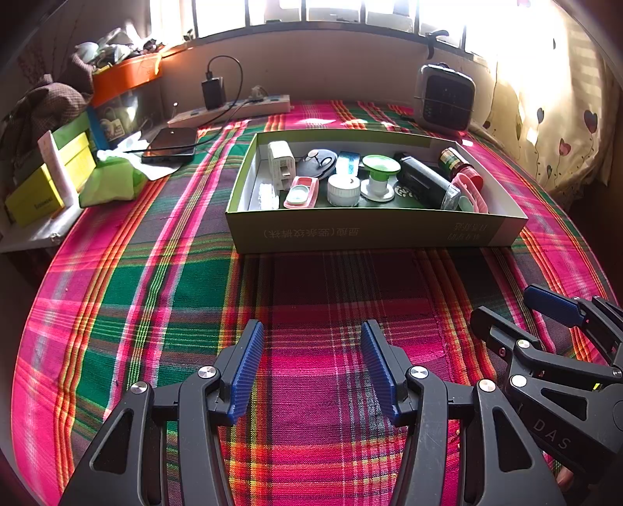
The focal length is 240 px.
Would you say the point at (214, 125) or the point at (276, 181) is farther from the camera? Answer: The point at (214, 125)
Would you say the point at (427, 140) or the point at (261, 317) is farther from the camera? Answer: The point at (427, 140)
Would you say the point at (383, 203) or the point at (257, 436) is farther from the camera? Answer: The point at (383, 203)
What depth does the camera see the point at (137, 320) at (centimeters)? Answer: Around 12.8 cm
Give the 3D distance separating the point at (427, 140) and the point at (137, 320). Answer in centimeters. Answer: Around 33.1 cm
